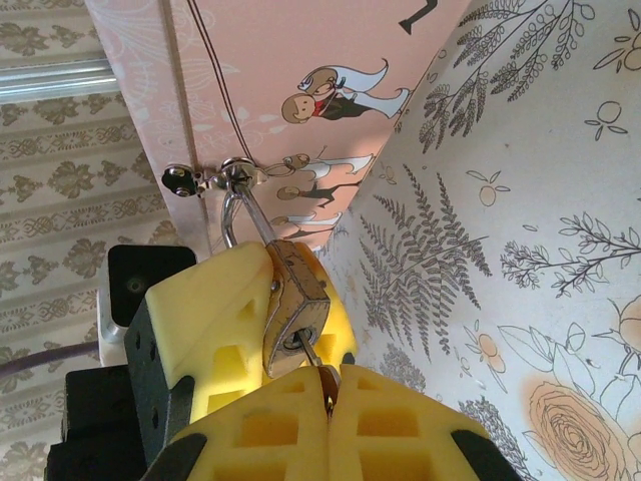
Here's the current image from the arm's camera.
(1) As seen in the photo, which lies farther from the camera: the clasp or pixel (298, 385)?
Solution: the clasp
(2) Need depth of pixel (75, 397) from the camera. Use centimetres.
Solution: ~13.2 cm
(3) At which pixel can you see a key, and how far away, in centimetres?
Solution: (312, 356), 10.9 cm
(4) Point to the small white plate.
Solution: I can't answer that: there isn't a small white plate in the photo.
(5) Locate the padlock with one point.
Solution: (292, 301)
